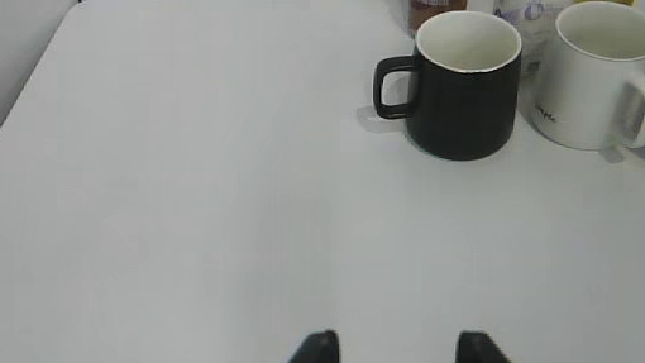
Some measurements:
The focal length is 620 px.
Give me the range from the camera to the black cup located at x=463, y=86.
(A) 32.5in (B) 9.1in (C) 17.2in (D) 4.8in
C
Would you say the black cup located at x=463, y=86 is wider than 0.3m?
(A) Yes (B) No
B
